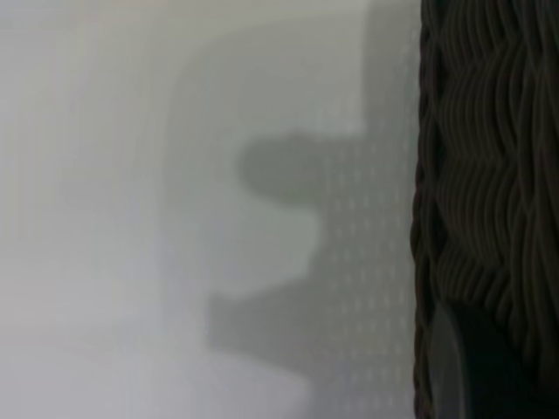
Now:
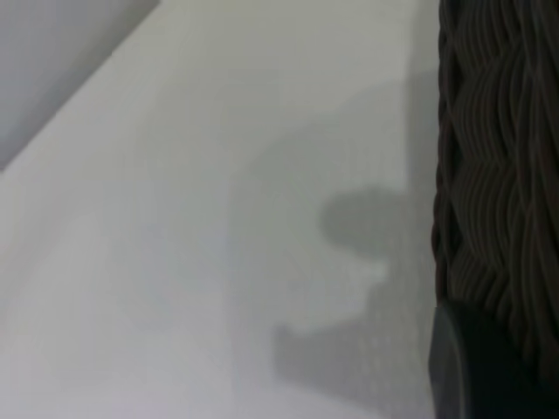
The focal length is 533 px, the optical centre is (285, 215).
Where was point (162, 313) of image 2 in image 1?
[73, 199]
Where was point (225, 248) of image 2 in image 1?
[157, 140]
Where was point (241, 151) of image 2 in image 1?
[191, 36]
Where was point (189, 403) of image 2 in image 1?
[90, 298]
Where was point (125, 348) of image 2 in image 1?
[25, 230]
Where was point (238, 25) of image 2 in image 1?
out of view
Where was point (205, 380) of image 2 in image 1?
[112, 276]
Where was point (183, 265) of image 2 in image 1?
[106, 151]
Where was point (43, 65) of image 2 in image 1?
out of view
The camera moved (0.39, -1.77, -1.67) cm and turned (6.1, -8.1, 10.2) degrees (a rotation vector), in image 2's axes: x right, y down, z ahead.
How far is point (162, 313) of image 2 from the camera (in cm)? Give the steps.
In image 1: (73, 199)
Lens distortion: small
With the camera's turn undone = (73, 199) rotated by (-6.1, 8.1, -10.2) degrees = (160, 285)
Disparity in y = 285 - 313 = -28 px
Pixels from centre = 285 - 215 = 70 px
Depth = (focal length × move down - pixels from centre × move ahead) / disparity = (533 × (-1.77) - 70 × (-1.67)) / (-28) = (-943.41 - (-116.9)) / (-28) = -826.51 / (-28) = 29.5 cm
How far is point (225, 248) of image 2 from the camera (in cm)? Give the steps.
In image 1: (157, 140)
Lens distortion: small
With the camera's turn undone = (157, 140) rotated by (-6.1, 8.1, -10.2) degrees = (229, 215)
Disparity in y = 215 - 248 = -33 px
Pixels from centre = 215 - 215 = 0 px
Depth = (focal length × move down - pixels from centre × move ahead) / disparity = (533 × (-1.77) - 0 × (-1.67)) / (-33) = (-943.41 - 0) / (-33) = -943.41 / (-33) = 28.6 cm
